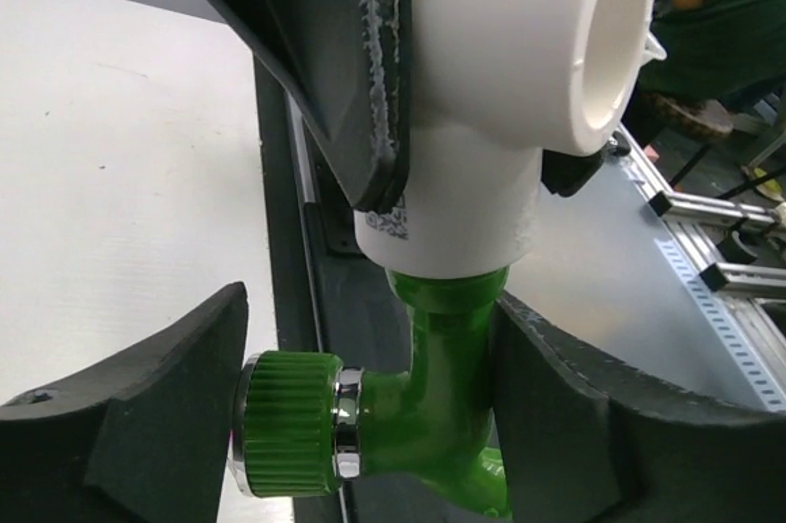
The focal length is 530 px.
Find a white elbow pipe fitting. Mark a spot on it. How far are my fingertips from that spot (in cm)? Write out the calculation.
Where the fingertips would meet: pixel (365, 297), depth: about 14.9 cm
White elbow pipe fitting: pixel (533, 3), depth: about 6.9 cm
Ahead = object depth - fingertip depth = 6.9 - 14.9 = -8.0 cm
Right of the fingertips: about 2.3 cm
Down from the fingertips: about -4.8 cm
Distance = sqrt(ahead^2 + right^2 + down^2) = sqrt((-8.0)^2 + 2.3^2 + (-4.8)^2) = 9.6 cm
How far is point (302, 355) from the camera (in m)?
0.14
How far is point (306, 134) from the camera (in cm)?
54.8
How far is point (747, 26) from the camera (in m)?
1.60
